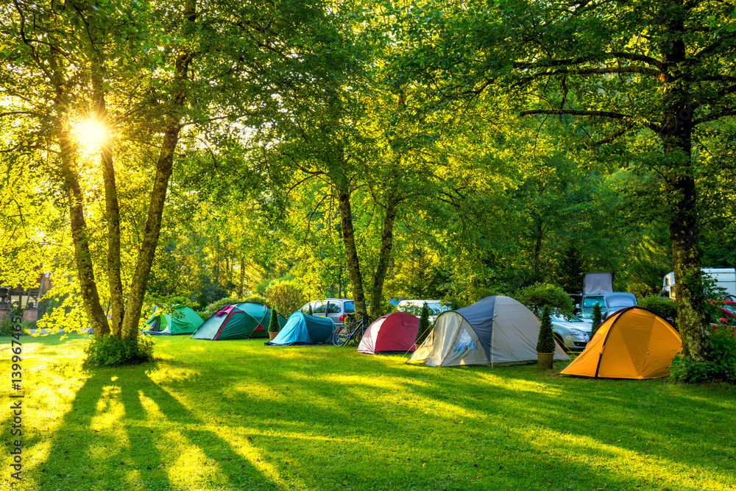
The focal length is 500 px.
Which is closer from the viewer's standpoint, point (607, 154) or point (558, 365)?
point (607, 154)

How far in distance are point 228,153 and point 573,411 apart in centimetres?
1008

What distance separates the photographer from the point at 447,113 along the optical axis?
11.7 m

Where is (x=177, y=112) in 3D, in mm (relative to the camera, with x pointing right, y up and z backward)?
(-3870, 2699, -10094)

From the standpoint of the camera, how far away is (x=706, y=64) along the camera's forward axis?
8.31 m

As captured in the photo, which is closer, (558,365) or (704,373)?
(704,373)

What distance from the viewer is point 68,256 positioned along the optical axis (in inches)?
527

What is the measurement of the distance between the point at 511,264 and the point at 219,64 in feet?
38.7

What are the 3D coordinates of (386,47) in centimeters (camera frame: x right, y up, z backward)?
(51, 539, -1356)

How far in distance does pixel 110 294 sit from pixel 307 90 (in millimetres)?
7514

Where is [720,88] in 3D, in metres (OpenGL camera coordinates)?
(6.39, 2.84, -9.02)

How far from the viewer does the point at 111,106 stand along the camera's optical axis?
11.7 meters

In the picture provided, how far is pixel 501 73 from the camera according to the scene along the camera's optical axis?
877cm

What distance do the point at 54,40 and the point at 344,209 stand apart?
10.7 meters

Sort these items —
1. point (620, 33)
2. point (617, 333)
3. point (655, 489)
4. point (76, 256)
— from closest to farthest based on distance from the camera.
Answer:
point (655, 489)
point (620, 33)
point (617, 333)
point (76, 256)

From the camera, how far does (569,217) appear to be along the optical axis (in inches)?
1136

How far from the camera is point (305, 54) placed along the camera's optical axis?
11719mm

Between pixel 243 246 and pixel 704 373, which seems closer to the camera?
pixel 704 373

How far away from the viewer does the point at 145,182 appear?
14398mm

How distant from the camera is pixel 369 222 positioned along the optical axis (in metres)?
20.0

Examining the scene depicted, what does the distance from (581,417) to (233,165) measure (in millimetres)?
10420

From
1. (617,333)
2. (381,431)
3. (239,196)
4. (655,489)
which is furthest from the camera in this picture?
(239,196)

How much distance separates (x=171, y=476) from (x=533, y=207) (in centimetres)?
1566
